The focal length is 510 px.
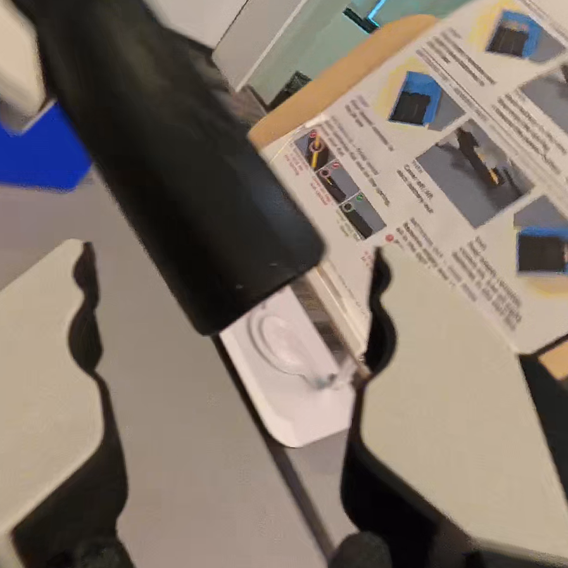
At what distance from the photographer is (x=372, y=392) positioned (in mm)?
84

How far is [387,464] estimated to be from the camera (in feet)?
0.238

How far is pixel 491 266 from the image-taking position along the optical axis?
1.349ft

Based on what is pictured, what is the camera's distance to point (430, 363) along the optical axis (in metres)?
0.090

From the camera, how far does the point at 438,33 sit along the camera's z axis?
1.549 feet

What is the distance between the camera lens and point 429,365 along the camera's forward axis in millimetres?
89

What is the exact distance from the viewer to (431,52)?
1.542 feet

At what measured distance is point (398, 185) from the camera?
451 millimetres

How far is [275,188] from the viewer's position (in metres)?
0.147
